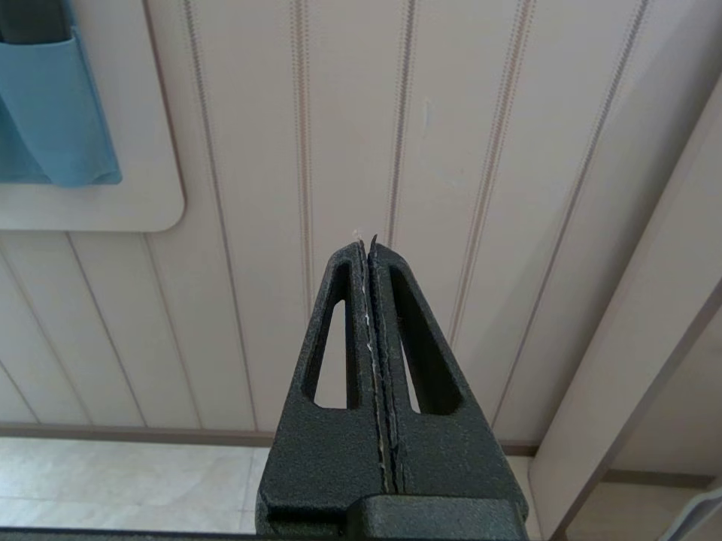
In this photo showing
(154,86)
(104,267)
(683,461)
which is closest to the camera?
(154,86)

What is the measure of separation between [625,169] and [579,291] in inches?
7.65

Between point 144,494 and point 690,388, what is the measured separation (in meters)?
1.031

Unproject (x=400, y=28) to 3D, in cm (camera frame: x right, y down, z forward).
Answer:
(3.8, -23.9, 48.9)

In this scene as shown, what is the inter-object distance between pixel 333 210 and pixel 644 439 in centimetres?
80.6

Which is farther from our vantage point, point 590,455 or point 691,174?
point 590,455

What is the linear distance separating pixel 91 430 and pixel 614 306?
3.310 feet

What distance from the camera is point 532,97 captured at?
535 mm

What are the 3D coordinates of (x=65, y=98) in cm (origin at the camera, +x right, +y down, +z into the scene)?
(-30.4, -17.7, 47.9)

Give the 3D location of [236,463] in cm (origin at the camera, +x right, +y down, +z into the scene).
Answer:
(-25.7, 39.6, 97.8)

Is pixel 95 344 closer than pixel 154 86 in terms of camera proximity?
No

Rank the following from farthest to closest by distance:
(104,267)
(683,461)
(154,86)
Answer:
(683,461)
(104,267)
(154,86)

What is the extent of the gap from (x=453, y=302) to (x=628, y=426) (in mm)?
278

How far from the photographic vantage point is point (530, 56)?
0.507 m

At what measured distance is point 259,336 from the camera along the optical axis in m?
0.789

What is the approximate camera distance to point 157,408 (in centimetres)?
93.6

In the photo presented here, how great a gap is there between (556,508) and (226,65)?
2.891 ft

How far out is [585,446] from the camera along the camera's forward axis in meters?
0.773

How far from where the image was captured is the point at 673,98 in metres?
0.536

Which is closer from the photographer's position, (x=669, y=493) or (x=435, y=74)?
(x=435, y=74)

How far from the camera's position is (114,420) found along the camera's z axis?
967mm

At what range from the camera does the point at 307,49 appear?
0.500m

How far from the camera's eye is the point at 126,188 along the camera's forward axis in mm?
587
